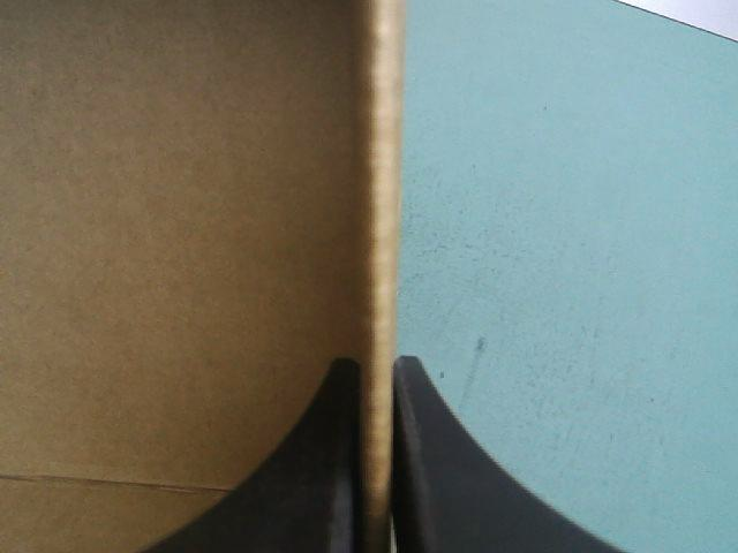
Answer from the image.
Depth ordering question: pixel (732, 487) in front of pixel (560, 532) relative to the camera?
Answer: Nope.
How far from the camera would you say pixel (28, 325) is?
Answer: About 175 mm.
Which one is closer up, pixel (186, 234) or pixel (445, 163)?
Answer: Pixel (186, 234).
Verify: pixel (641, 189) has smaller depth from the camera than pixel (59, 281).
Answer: Nope.
